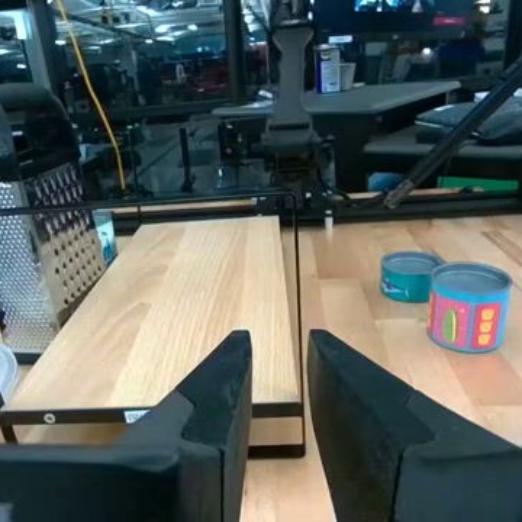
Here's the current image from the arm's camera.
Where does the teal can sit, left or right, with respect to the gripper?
right
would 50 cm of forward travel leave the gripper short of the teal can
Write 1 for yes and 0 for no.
0
